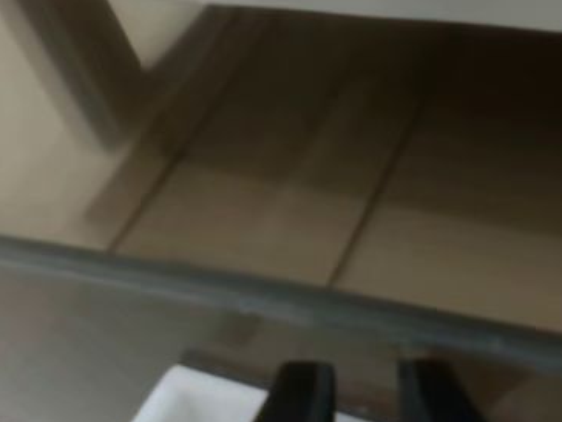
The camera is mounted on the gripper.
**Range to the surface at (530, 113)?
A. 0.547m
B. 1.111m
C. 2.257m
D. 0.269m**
D

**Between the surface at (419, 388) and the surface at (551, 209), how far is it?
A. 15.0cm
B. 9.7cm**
A

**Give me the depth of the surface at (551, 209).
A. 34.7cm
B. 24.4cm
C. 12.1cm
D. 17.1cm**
B

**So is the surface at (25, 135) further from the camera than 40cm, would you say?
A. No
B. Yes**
A

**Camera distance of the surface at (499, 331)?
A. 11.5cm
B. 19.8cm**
A

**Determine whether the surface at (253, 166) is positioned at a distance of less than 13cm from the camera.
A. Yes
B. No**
B

